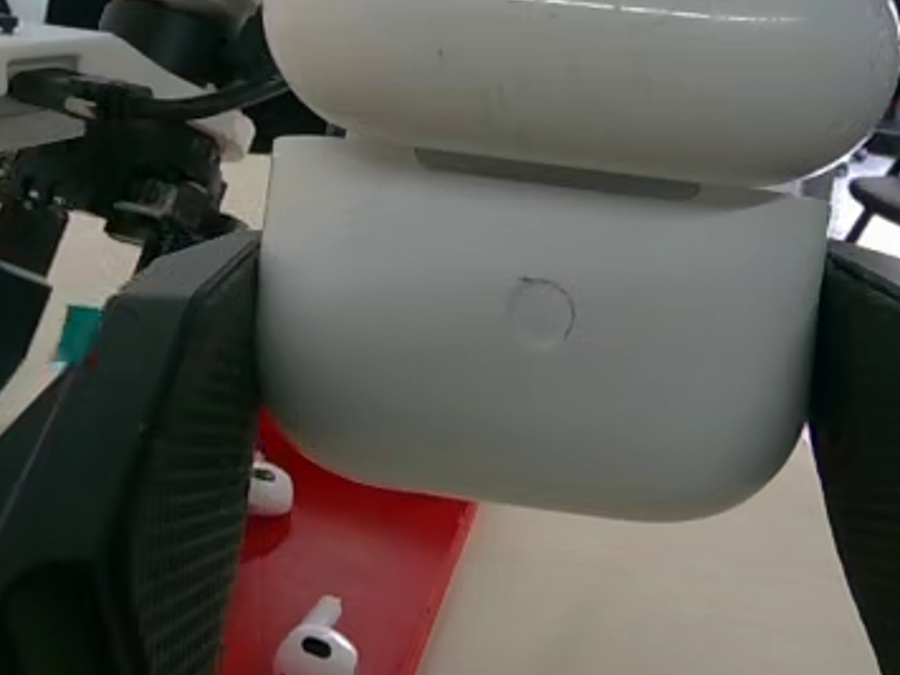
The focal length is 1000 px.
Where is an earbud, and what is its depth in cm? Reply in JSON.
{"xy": [314, 666], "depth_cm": 22.4}
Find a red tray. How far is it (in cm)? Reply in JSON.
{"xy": [380, 552], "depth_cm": 28.1}
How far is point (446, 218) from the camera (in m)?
0.086
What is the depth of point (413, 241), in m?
0.086
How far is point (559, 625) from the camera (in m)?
0.261
